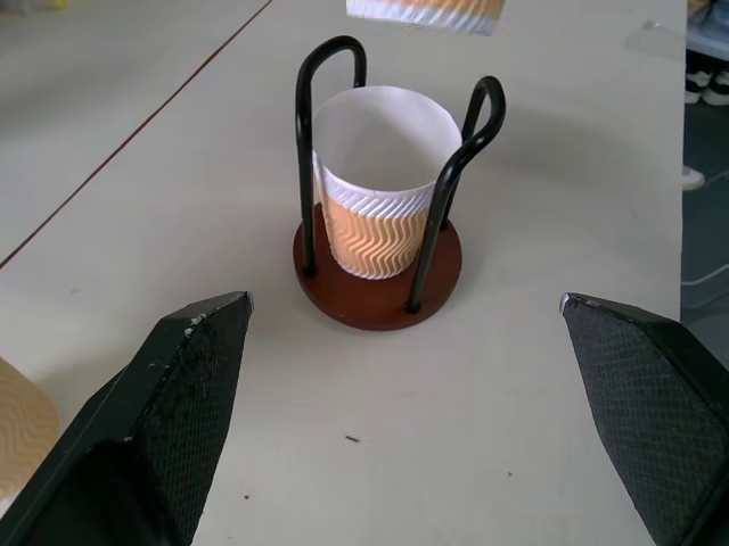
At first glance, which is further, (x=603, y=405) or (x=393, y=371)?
(x=393, y=371)

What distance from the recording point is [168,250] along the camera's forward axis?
26.4cm

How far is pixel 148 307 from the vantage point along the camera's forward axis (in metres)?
0.245

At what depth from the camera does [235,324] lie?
89 millimetres

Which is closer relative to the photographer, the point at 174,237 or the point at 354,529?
the point at 354,529

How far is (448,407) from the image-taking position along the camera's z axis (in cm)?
23.1

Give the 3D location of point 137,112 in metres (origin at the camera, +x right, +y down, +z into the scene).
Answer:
(-0.164, -0.119, 0.322)

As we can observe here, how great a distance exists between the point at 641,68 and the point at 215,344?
0.471 m

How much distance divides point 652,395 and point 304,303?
20.0cm

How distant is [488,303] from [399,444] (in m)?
0.097

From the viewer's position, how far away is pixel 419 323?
9.98 inches

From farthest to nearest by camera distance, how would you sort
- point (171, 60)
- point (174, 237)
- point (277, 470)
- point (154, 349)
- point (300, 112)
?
point (171, 60) > point (174, 237) > point (277, 470) > point (300, 112) > point (154, 349)

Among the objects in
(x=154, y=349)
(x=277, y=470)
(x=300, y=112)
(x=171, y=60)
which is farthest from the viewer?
(x=171, y=60)

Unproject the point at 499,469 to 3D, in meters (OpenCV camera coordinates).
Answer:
(0.065, 0.094, 0.216)

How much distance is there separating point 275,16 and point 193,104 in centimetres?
13.1

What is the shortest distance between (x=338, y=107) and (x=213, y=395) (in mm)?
170

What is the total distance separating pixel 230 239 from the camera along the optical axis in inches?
10.68

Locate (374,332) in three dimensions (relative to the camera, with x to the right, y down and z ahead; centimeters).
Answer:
(0.6, 3.2, 24.9)

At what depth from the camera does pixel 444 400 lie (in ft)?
0.762

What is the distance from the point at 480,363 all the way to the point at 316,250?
0.365ft

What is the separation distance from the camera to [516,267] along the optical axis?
0.908ft

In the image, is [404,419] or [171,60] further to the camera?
[171,60]

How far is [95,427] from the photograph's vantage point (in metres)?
0.057
